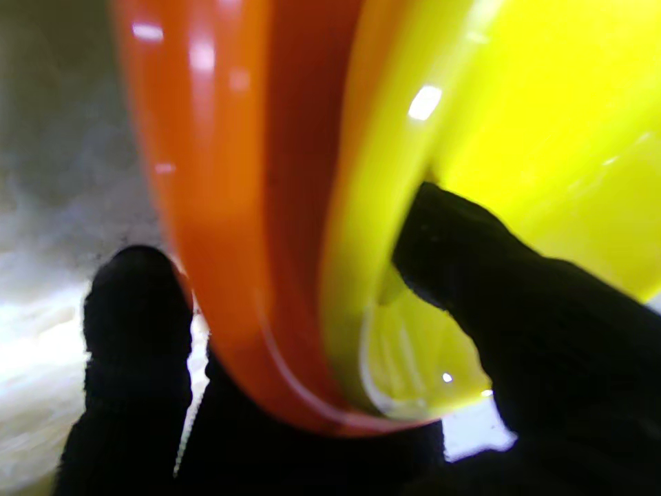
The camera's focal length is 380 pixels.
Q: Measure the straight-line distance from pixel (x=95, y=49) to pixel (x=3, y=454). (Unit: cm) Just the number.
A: 20.0
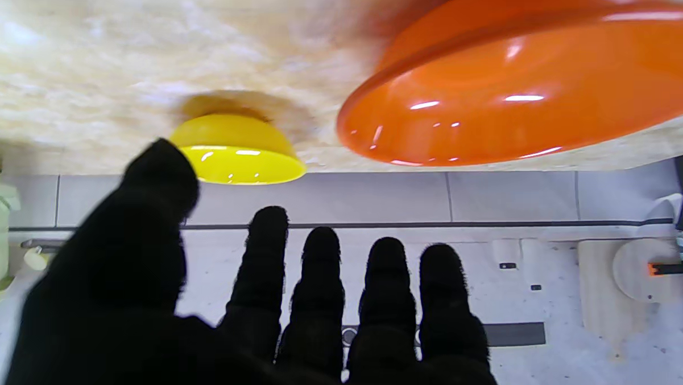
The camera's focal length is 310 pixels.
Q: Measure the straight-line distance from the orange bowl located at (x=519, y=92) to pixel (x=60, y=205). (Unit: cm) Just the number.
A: 72.2
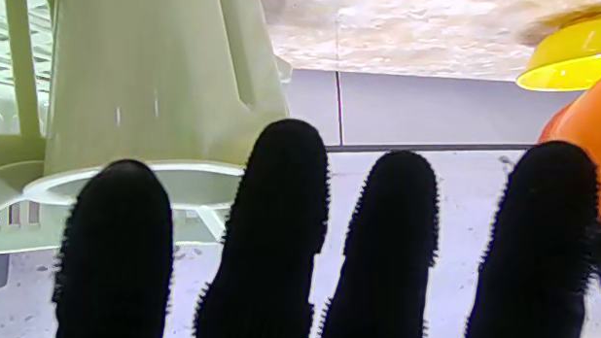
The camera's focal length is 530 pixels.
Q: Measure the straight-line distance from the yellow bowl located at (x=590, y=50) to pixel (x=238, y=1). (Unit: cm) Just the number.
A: 36.0
